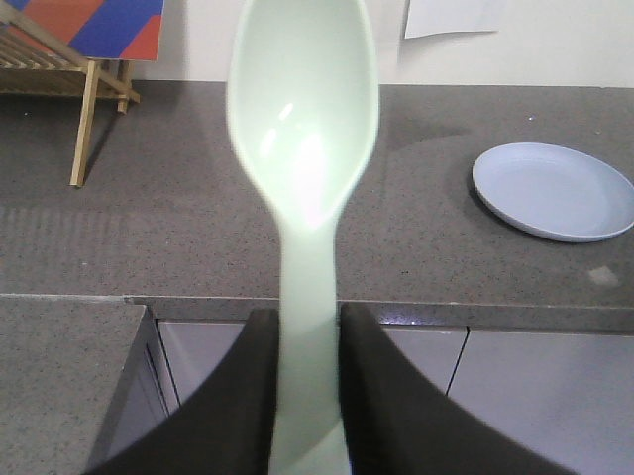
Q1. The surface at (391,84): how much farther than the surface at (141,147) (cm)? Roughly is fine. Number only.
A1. 19

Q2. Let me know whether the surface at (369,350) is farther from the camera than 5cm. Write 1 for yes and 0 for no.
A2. 1

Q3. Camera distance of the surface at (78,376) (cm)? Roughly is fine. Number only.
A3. 51

